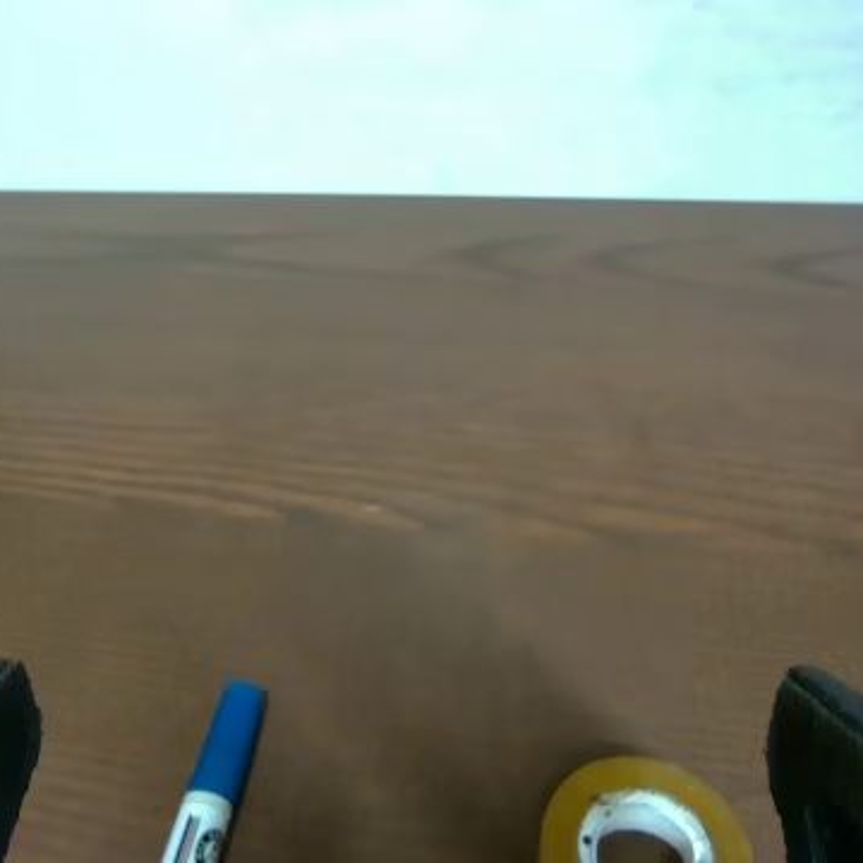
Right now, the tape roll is 6 in from the gripper tips.
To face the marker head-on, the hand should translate 2 in to the left and 5 in down.
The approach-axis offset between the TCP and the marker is 3 in.
